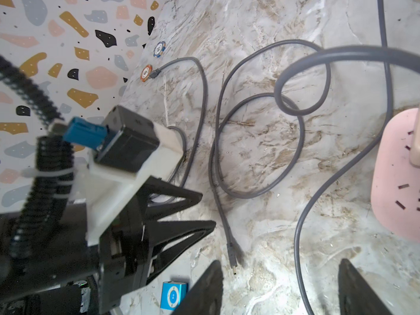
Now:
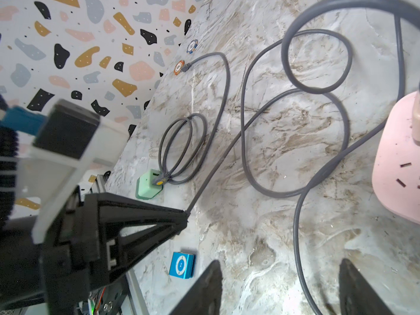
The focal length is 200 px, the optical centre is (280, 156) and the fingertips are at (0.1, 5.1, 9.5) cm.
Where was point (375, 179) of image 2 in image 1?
[374, 201]
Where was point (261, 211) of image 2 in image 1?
[256, 232]
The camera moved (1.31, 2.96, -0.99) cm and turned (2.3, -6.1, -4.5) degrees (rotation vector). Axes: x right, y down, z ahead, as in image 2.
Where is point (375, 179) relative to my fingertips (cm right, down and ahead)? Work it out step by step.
In image 1: (374, 201)
Lens distortion: small
With the camera's turn undone = (374, 201) rotated by (-2.3, 6.1, 4.5) degrees = (398, 221)
Disparity in y = 221 - 179 = 42 px
Pixels from centre = 221 - 156 = 65 px
Depth = (focal length * move down - pixels from centre * move ahead) / disparity = (200 * 2.96 - 65 * (-0.99)) / 42 = (592 - (-64.35)) / 42 = 656.35 / 42 = 15.6 cm
Right of the camera = (x - centre x) * depth / focal length = (375 - 280) * 15.6 / 200 = 7.4 cm
Down from the camera = (y - centre y) * depth / focal length = (179 - 156) * 15.6 / 200 = 1.8 cm
From the fingertips = (right, down, depth) - fingertips = (7.4, 1.8, 15.6) - (0.1, 5.1, 9.5) = (7.3, -3.3, 6.1) cm
Would the fingertips close on that exact spot? no
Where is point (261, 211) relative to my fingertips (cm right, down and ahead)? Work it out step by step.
In image 1: (256, 232)
Lens distortion: small
With the camera's turn undone = (256, 232) rotated by (-2.3, 6.1, 4.5) degrees = (271, 239)
Disparity in y = 239 - 211 = 28 px
Pixels from centre = 239 - 156 = 83 px
Depth = (focal length * move down - pixels from centre * move ahead) / disparity = (200 * 2.96 - 83 * (-0.99)) / 28 = (592 - (-82.17)) / 28 = 674.17 / 28 = 24.1 cm
Right of the camera: about -2.3 cm
Down from the camera: about 6.2 cm
From the fingertips = (right, down, depth) - fingertips = (-2.3, 6.2, 24.1) - (0.1, 5.1, 9.5) = (-2.4, 1.1, 14.6) cm
Would the fingertips close on that exact spot? no
